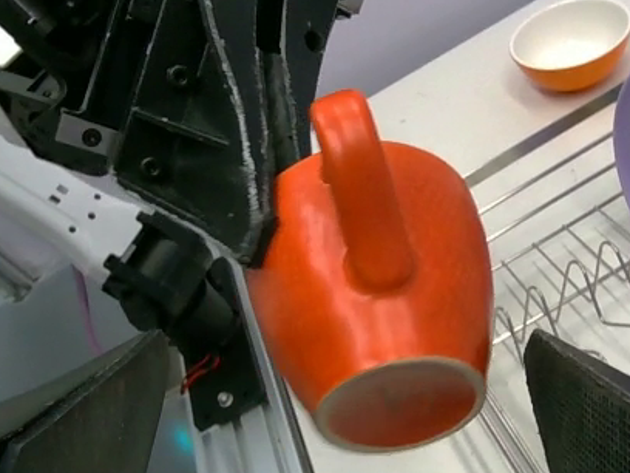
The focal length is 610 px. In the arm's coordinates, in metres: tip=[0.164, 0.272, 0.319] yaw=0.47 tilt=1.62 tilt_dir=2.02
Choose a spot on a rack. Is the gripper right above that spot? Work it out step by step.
Rack: pixel (579, 275)
Going straight down, the gripper lands at: (341, 328)
Error right in the image ≈ 0.077 m
Error up in the image ≈ 0.231 m
Image right, in the arm's axes = (cos(yaw), sin(yaw)) = (cos(0.47), sin(0.47)) = (0.892, 0.453)
Image up, in the arm's axes = (-sin(yaw), cos(yaw)) = (-0.453, 0.892)
Move = error right * image right + error up * image up = 0.077 * (0.892, 0.453) + 0.231 * (-0.453, 0.892) = (-0.036, 0.241) m
Goal = tip + move = (0.164, 0.272) + (-0.036, 0.241) = (0.128, 0.513) m
Length of the move = sqrt((-0.036)^2 + 0.241^2) = 0.244 m
Lined up (within 0.02 m)? 0.244 >= 0.02, so no
